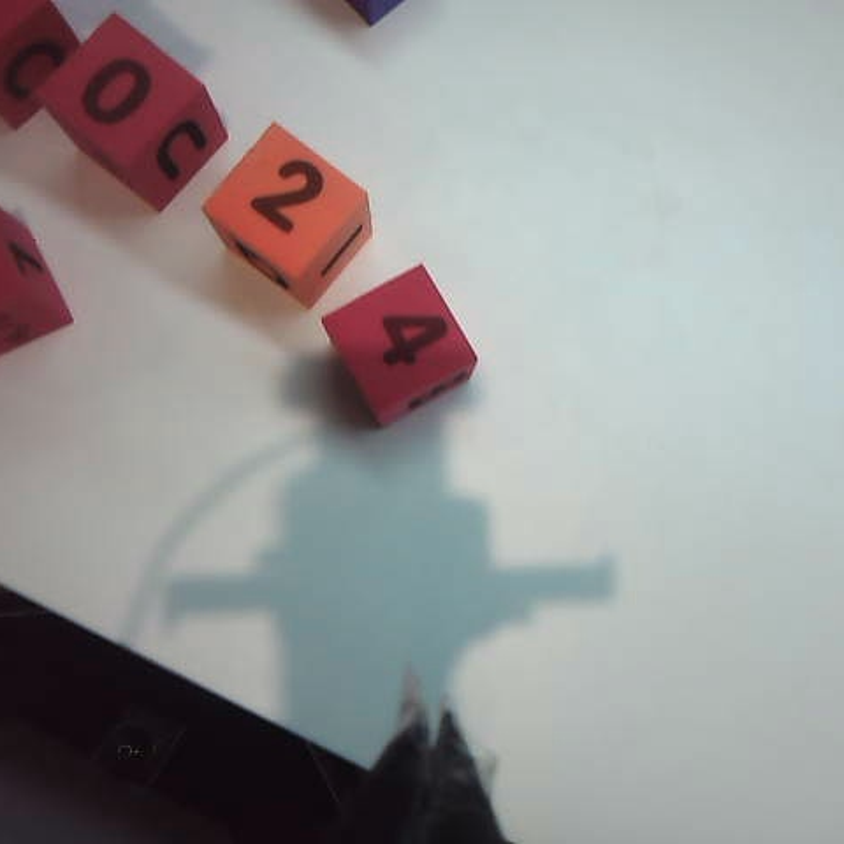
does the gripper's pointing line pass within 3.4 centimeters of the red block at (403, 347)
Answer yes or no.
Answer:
no
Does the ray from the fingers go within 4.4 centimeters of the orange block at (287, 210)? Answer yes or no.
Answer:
no
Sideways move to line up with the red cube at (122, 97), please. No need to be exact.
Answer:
left 16 centimeters
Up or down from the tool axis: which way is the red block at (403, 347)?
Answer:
down
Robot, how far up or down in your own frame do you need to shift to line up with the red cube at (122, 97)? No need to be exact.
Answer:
up 2 centimeters
